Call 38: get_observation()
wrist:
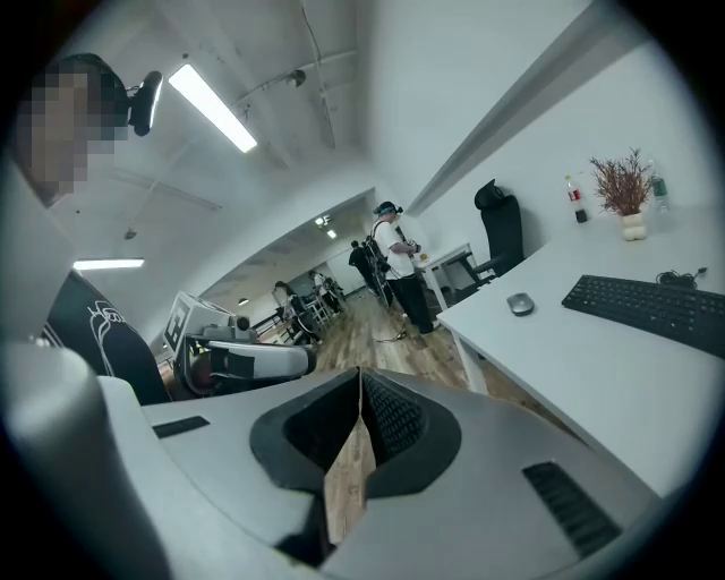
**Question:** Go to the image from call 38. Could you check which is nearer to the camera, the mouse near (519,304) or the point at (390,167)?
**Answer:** the mouse near (519,304)

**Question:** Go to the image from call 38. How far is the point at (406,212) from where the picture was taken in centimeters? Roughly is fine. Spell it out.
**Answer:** two hundred fifty-one centimetres

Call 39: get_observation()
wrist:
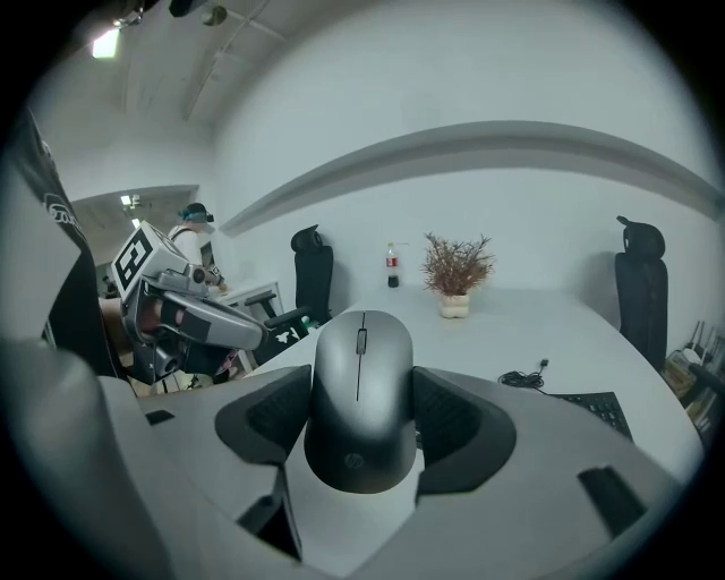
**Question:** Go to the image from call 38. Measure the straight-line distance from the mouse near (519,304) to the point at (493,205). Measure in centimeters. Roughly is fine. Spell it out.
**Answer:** one hundred five centimetres

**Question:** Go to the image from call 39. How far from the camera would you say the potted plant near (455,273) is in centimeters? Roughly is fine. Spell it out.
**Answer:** forty-eight centimetres

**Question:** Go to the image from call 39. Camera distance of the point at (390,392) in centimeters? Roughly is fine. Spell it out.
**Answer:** eight centimetres

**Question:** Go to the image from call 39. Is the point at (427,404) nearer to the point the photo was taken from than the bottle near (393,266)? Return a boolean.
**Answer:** true

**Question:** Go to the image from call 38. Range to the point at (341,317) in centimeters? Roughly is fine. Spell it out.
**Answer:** four hundred fifty-eight centimetres

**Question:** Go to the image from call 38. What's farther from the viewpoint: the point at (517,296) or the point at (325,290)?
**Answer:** the point at (325,290)

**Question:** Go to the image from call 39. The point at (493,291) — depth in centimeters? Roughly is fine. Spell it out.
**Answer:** sixty-eight centimetres

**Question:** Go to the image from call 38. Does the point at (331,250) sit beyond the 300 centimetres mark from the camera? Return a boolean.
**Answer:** true

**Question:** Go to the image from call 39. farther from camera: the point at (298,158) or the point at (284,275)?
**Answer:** the point at (284,275)

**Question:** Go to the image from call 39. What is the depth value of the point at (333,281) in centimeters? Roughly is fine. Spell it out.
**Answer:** one hundred twenty-two centimetres

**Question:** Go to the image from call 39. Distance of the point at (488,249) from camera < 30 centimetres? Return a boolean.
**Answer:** false

